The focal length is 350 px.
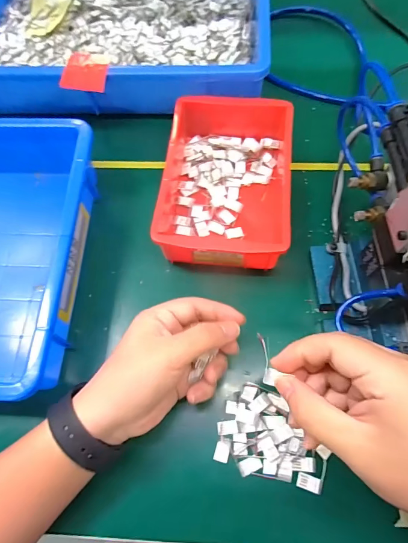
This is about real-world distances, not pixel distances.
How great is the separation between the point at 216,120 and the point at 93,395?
13.57 inches

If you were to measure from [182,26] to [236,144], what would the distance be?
0.696 ft

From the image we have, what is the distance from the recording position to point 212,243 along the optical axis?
371 mm

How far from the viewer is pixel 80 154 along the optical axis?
36.0 cm

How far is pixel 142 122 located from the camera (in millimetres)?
500

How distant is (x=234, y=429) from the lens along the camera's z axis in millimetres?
313

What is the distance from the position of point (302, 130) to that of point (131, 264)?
0.923 ft

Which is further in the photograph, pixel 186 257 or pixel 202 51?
pixel 202 51

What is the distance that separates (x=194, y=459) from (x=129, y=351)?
0.419 feet

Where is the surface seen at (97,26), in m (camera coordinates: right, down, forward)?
(-0.151, -0.346, 0.497)

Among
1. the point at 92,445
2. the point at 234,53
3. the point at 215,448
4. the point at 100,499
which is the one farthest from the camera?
the point at 234,53

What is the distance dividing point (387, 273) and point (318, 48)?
15.14 inches

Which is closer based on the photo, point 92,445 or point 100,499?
point 92,445

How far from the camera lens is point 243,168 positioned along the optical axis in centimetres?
42.3

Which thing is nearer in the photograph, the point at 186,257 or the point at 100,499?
the point at 100,499

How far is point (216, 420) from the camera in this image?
319 mm

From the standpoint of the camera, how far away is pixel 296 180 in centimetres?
42.5

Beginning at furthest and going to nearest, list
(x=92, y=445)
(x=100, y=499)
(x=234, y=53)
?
(x=234, y=53)
(x=100, y=499)
(x=92, y=445)

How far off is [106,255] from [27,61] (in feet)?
1.02

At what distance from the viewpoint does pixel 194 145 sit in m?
0.44

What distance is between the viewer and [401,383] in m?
0.18

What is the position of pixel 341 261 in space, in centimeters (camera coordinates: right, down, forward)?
(14.2, -0.9, 35.8)

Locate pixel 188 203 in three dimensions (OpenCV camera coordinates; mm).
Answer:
(-18, -80, 410)
